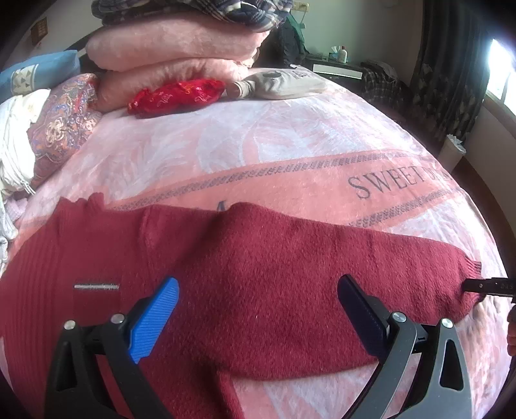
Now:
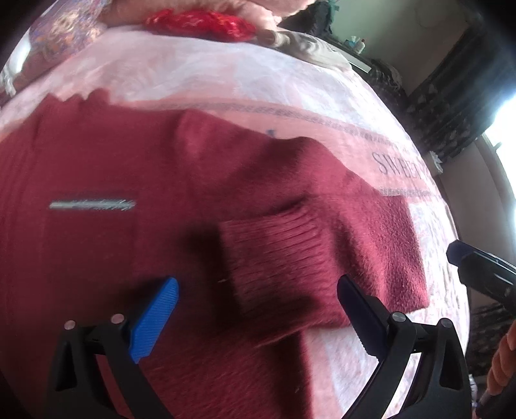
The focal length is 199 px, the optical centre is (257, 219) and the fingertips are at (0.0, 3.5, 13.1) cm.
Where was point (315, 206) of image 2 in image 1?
[241, 273]
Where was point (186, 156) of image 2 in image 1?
[147, 248]
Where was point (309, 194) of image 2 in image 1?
[234, 263]
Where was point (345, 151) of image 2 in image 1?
[307, 194]
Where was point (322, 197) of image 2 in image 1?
[251, 261]
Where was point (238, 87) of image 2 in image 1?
[197, 164]
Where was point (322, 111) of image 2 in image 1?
[283, 156]
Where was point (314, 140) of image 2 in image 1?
[245, 204]
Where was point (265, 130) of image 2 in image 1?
[215, 203]
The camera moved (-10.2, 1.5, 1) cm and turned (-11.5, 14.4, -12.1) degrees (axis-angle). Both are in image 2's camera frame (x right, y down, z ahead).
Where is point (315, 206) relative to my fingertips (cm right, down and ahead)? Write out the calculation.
In image 1: (241, 273)
Lens distortion: small
With the camera's turn undone = (241, 273) rotated by (11.5, -14.4, 12.1) degrees = (183, 224)
Disparity in x = 183 - 315 = -132 px
Pixels from centre = 183 - 257 = -74 px
Depth = (focal length * move right - pixels from centre * move ahead) / disparity = (199 * (-10.2) - (-74) * 1) / (-132) = (-2029.8 - (-74)) / (-132) = -1955.8 / (-132) = 14.8 cm
Right of the camera: about 4.5 cm
Down from the camera: about -1.0 cm
Offset = (right, down, depth) - fingertips = (4.5, -1.0, 14.8) - (0.0, 3.5, 13.1) = (4.5, -4.5, 1.7) cm
Would closing now pinch that exact spot? no
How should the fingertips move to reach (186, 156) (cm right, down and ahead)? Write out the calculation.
In image 1: (147, 248)
Lens distortion: too large to triangulate
Depth by eye: about 13.7 cm
Right of the camera: about -5.3 cm
Down from the camera: about -4.7 cm
Offset = (right, down, depth) - fingertips = (-5.3, -4.7, 13.7) - (0.0, 3.5, 13.1) = (-5.3, -8.2, 0.6) cm
Would closing now pinch that exact spot? no
